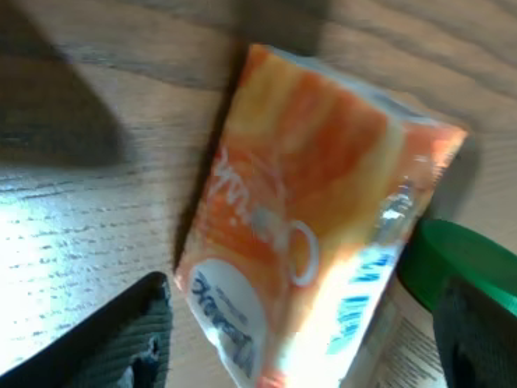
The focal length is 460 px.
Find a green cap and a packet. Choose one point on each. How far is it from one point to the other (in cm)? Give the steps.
Green cap: pixel (446, 253), depth ≈ 18.8 cm
Packet: pixel (331, 159), depth ≈ 8.8 cm
Difference in the image plane ≈ 7.0 cm
Depth difference = 18.8 − 8.8 = 10.0 cm
Distance = √(difference in the image plane² + depth difference²) = √(7.0² + 10.0²) = 12.2 cm
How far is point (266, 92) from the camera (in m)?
0.105
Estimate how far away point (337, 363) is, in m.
0.104
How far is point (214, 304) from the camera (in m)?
0.112
